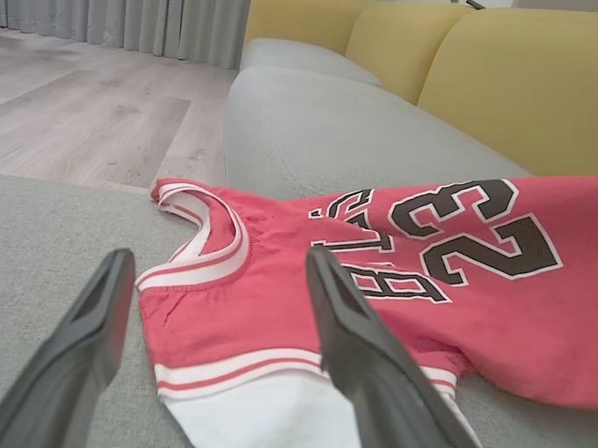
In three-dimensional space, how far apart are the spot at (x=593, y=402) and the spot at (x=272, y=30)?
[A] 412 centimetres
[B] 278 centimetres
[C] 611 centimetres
B
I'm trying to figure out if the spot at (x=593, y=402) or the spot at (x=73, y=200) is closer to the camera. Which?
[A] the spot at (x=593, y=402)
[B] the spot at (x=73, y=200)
A
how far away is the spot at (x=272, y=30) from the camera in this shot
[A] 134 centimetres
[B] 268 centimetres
B
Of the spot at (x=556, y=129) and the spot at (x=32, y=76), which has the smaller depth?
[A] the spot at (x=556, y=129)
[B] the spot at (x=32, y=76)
A
